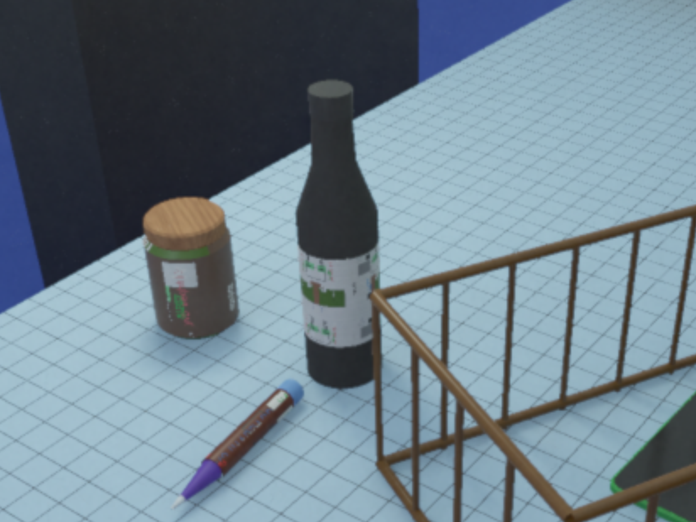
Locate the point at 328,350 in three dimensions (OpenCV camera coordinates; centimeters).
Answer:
(-1.5, 6.7, 84.2)

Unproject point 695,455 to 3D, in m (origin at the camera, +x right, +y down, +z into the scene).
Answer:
(0.243, 0.135, 0.762)

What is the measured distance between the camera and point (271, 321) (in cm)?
94.3

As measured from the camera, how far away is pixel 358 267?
2.647ft

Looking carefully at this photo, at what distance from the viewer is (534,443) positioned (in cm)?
79.3

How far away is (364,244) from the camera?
2.625ft

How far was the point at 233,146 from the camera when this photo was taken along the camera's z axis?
1940 mm

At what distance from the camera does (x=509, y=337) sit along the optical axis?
30.11 inches

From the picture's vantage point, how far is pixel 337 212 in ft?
2.575

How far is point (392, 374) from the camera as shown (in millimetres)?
872

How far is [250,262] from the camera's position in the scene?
102.8 cm

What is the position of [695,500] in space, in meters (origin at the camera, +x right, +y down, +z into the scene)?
(0.231, 0.159, 0.722)
